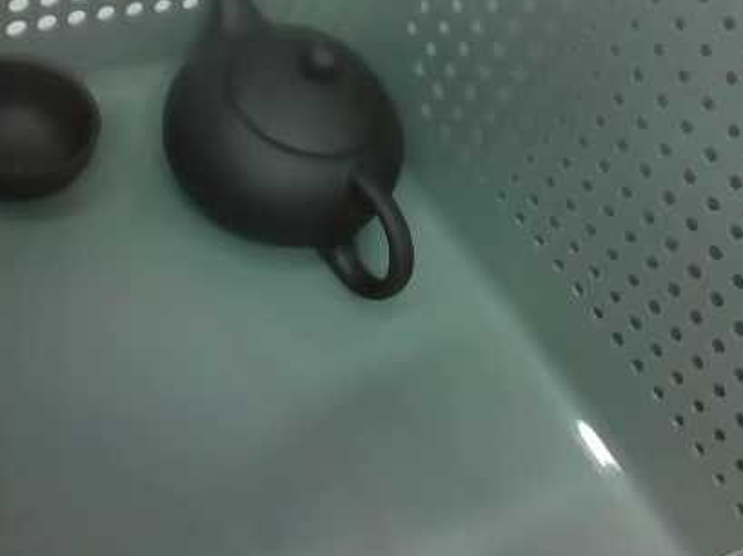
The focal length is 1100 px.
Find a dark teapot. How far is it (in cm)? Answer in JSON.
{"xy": [282, 129], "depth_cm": 33.8}
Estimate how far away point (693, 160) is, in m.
0.305
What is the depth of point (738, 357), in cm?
31.4
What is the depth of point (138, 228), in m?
0.356
